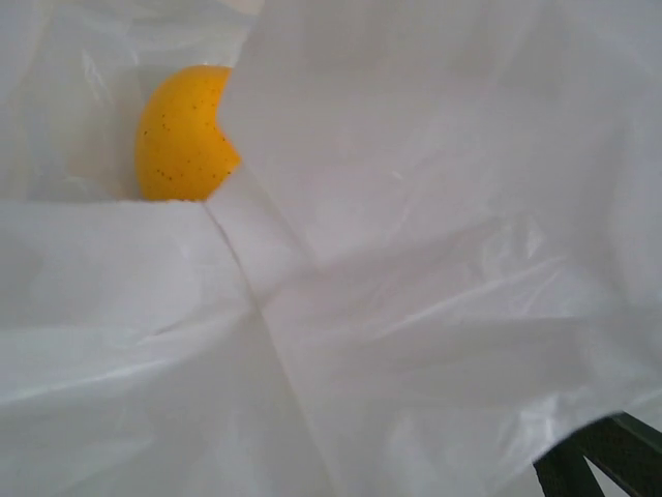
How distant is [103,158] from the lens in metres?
0.202

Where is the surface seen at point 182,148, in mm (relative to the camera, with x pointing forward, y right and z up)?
(188, -68, 47)

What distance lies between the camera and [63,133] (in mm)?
197

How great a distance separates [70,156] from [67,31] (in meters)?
0.077

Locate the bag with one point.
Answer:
(434, 260)

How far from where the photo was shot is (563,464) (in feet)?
0.268

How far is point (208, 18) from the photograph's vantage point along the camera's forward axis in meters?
0.268

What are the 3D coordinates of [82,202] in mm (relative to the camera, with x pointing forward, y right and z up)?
(189, -117, 23)

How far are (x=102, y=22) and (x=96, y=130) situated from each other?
0.240ft

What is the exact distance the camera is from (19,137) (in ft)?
0.610

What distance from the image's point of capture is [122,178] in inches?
8.04

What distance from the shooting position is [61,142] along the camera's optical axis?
19.4 cm

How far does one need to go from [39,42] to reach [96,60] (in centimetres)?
2.5

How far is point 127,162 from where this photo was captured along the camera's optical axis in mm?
208
